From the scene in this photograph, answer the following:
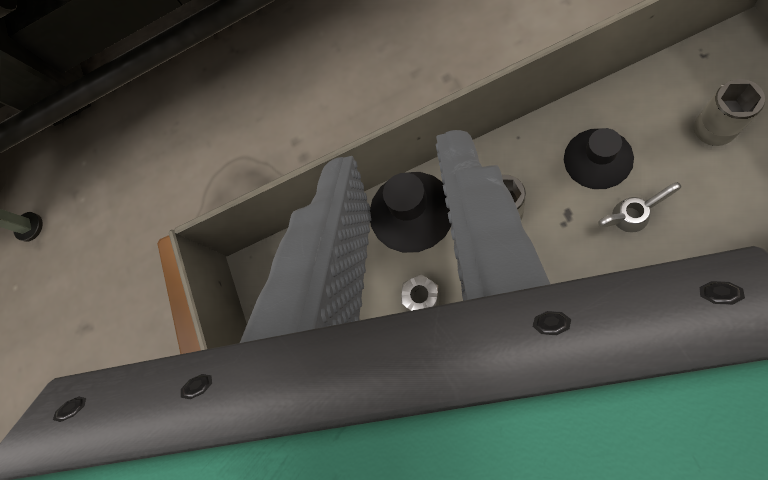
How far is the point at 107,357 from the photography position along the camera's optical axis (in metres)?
1.24

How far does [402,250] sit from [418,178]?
0.090 ft

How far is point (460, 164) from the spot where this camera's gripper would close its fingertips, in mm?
40

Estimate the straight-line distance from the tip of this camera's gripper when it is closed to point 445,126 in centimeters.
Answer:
7.0

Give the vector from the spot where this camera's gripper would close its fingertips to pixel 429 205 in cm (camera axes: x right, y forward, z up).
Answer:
(0.9, -0.3, -1.1)

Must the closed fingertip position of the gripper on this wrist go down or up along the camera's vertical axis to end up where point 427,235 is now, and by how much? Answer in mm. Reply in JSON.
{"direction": "down", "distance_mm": 21}

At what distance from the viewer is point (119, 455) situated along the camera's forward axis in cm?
6.7

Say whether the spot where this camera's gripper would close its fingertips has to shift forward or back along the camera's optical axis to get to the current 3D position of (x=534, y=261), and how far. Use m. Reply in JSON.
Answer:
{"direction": "back", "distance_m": 0.086}

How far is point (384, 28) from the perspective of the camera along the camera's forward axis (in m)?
1.31

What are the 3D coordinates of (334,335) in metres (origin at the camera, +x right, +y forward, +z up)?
(-0.007, 0.077, -0.014)

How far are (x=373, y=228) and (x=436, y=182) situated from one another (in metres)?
0.03

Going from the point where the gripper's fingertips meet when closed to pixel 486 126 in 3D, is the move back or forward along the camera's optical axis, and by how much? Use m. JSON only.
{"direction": "forward", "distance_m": 0.075}

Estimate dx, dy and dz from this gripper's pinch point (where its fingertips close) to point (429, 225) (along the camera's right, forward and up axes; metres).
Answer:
(0.009, -0.003, -0.018)

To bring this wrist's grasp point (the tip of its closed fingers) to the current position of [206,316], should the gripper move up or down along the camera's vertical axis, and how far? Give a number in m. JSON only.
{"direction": "down", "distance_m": 0.057}

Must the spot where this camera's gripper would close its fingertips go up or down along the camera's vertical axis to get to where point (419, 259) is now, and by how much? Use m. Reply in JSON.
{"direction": "down", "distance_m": 0.032}

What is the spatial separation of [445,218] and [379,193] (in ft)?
0.09

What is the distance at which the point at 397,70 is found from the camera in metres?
1.27

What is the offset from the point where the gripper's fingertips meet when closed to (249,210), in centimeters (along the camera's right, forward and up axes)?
(-6.9, 5.9, -0.9)

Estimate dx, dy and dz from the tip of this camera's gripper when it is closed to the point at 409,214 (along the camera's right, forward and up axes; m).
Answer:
(0.002, -0.009, -0.014)

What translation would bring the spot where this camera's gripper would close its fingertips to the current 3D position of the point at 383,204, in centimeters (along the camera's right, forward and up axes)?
(-0.7, 0.2, -1.0)
